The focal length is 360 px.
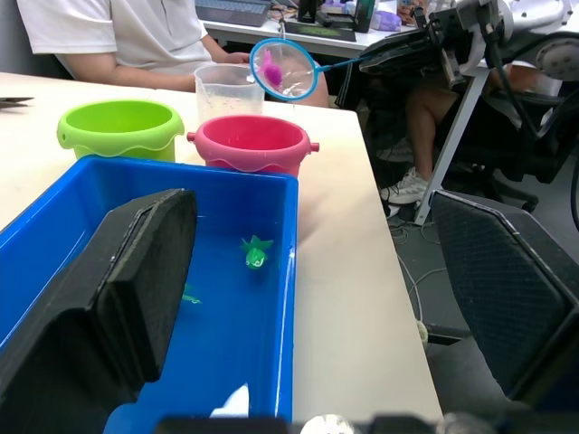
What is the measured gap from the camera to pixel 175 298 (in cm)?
7.9

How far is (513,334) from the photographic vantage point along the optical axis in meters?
0.066

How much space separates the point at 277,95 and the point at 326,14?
109.8cm

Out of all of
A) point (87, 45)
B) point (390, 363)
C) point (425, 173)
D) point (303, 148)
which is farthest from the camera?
point (425, 173)

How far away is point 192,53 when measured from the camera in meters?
0.928

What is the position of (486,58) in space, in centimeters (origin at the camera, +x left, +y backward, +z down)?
(-18.9, -33.0, -15.2)

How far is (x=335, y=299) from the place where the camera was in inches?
12.06

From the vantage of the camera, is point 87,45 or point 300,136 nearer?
point 300,136

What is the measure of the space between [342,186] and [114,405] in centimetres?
40.5

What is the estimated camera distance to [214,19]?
114.6 centimetres

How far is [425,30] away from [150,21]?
2.422 feet

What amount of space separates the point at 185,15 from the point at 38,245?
84.6 cm

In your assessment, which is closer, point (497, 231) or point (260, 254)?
point (497, 231)

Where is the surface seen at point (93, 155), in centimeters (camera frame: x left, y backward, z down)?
(17.5, -31.8, -5.7)

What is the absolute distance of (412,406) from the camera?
0.237 meters

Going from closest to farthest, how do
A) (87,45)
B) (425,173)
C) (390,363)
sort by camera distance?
1. (390,363)
2. (87,45)
3. (425,173)

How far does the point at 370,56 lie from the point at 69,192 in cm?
31.0

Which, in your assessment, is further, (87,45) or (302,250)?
(87,45)

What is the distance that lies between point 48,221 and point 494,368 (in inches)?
11.37

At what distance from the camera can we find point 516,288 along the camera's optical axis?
6.5cm

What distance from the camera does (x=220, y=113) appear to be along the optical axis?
45.6 centimetres

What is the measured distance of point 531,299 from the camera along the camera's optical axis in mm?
61

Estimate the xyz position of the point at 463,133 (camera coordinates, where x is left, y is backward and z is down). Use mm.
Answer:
(-715, -1417, -342)
